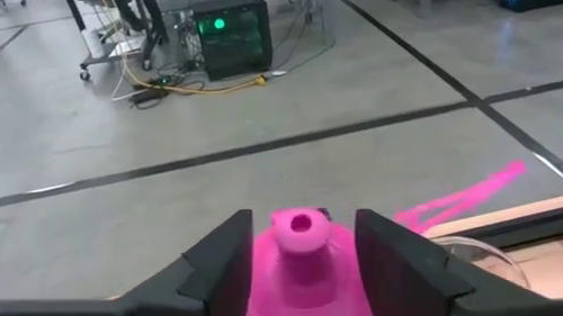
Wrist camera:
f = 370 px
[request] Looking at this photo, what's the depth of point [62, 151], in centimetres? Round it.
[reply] 220 cm
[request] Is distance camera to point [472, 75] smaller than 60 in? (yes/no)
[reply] no
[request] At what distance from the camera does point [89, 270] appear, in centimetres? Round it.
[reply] 146 cm
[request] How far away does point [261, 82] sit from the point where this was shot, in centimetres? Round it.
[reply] 260 cm
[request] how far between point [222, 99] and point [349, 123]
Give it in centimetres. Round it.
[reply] 90 cm
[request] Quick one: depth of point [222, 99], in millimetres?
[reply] 2477 mm
